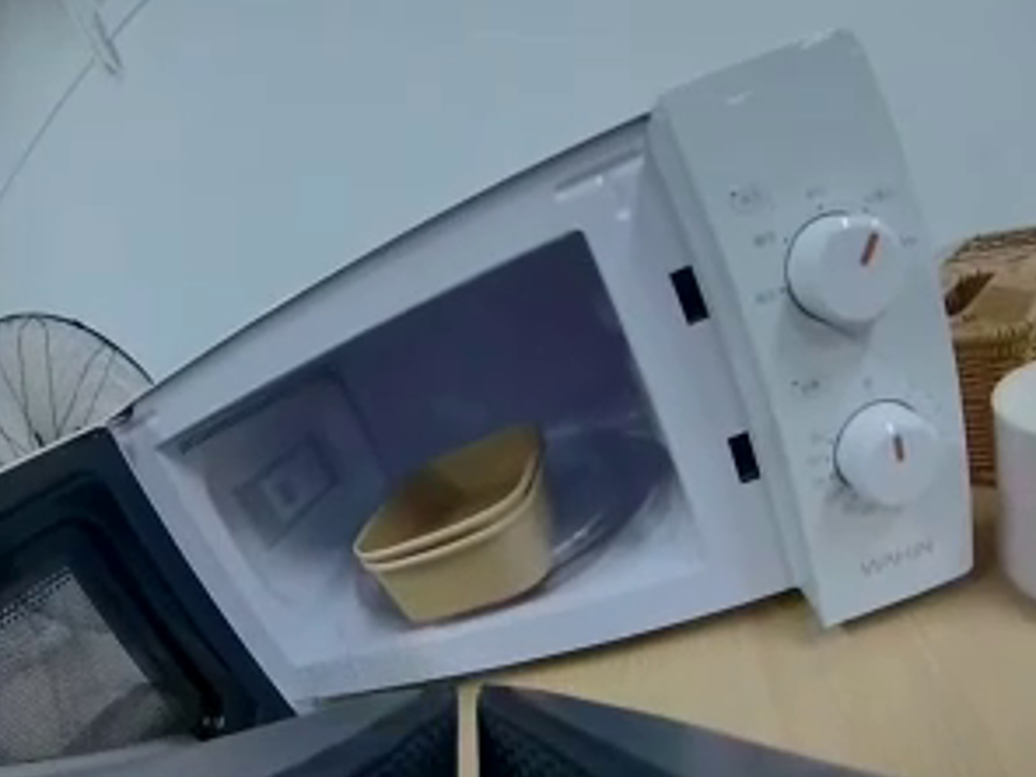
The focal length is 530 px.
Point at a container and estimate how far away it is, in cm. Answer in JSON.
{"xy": [453, 530], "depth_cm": 29.0}
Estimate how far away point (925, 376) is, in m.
0.176
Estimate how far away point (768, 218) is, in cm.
17.4
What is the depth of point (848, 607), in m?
0.221
